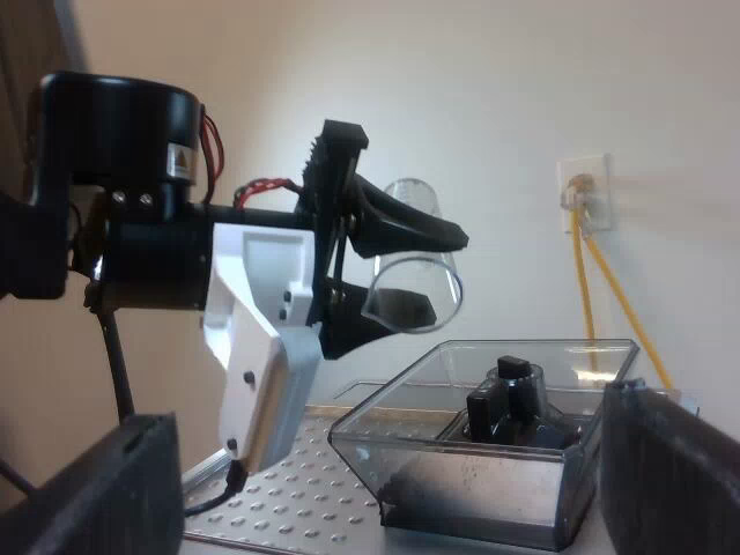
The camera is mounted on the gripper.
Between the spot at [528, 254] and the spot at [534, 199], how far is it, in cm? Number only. 9.1
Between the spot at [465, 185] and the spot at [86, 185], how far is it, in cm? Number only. 92.2
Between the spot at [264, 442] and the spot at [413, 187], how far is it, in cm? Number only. 17.3
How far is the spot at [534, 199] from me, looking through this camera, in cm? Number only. 114.9
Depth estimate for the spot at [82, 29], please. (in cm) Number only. 157.6
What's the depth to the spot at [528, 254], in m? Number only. 1.165
